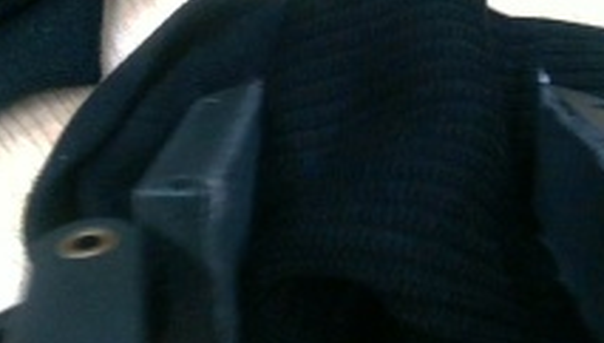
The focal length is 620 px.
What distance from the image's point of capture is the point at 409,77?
0.270 ft

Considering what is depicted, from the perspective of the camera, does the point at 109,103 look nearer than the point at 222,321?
No

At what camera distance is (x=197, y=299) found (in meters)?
0.068

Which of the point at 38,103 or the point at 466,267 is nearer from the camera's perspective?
the point at 466,267

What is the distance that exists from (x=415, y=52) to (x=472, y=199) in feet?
0.069

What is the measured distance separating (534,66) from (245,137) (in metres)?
0.051

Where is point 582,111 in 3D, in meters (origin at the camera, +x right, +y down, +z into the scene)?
(0.038, -0.008, 0.082)

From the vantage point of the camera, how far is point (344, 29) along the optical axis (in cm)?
8.6

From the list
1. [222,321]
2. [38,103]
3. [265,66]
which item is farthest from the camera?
[38,103]

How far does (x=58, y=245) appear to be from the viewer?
0.065 metres

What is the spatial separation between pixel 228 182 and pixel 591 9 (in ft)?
0.331

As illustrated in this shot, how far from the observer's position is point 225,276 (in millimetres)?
70

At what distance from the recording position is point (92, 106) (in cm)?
9.9

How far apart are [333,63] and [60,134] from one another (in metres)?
0.053

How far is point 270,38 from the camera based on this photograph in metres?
0.092

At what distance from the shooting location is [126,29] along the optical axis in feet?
0.403

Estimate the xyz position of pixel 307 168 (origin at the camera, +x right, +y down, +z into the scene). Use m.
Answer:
(0.001, -0.001, 0.085)

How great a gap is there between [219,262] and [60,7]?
7.2 centimetres

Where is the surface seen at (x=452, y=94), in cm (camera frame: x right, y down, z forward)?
(2.0, -1.0, 8.0)

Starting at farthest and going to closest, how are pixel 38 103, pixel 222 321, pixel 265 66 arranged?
1. pixel 38 103
2. pixel 265 66
3. pixel 222 321

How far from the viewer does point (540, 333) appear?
0.262 feet

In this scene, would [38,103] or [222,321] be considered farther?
[38,103]

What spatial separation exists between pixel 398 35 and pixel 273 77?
0.063 feet
